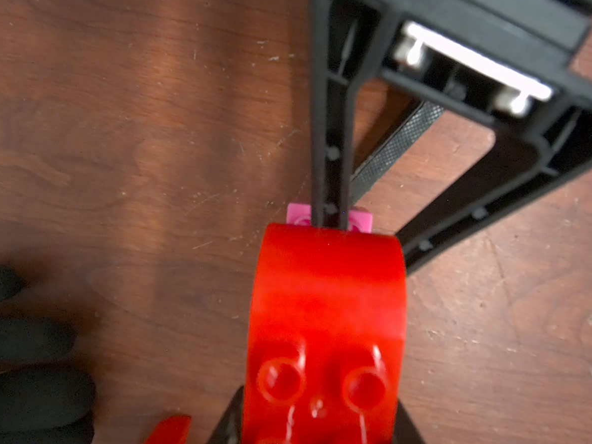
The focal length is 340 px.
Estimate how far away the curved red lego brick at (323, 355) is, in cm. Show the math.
True span ≈ 3.2 cm
Edge pixels: (248, 350), (402, 361)
Span in the image = √((402 − 248)² + (361 − 350)²) = 154 px
Distance from the camera = focal length × true span ÷ span in the image = 340 × 3.2 ÷ 154 = 7.1 cm
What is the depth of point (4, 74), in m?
0.17
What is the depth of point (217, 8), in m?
0.16
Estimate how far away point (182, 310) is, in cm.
17.2
